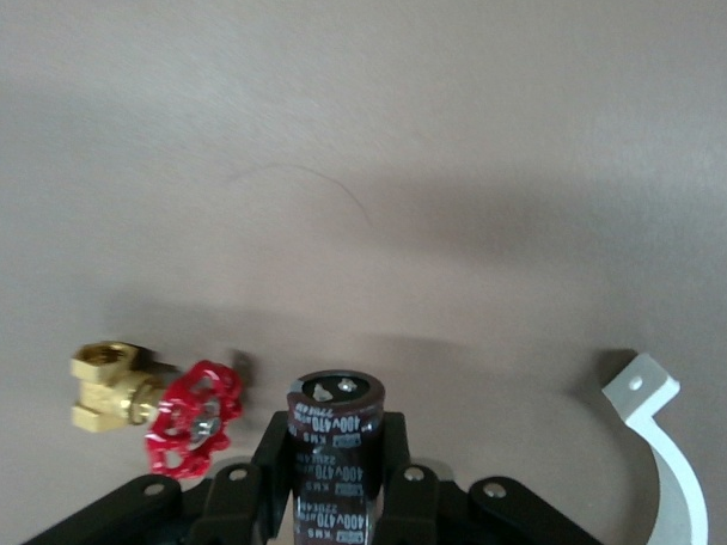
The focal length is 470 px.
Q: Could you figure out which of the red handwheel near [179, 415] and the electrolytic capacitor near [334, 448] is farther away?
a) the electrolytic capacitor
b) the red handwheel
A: b) the red handwheel
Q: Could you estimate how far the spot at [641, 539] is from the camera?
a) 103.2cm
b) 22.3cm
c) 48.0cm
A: b) 22.3cm
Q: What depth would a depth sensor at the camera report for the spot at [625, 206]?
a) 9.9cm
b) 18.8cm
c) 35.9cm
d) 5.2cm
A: b) 18.8cm
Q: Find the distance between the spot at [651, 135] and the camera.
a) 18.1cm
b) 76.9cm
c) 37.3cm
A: a) 18.1cm
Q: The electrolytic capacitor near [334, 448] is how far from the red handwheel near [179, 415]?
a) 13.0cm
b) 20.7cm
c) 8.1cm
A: c) 8.1cm
